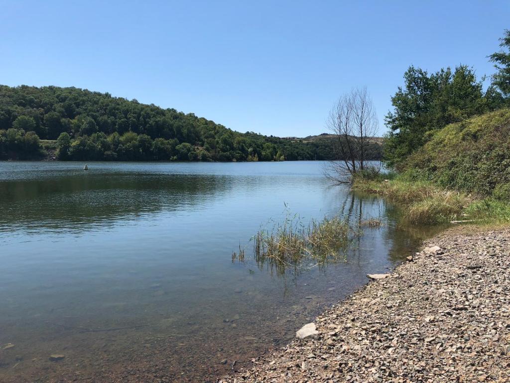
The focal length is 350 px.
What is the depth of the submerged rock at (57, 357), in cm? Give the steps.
Endpoints: (49, 357), (65, 357)
Real span: about 30.3 cm
Span in the image = 65 - 49 = 16 px
Distance = focal length * real span / span in the image = 350 * 30.3 / 16 = 662.8 cm
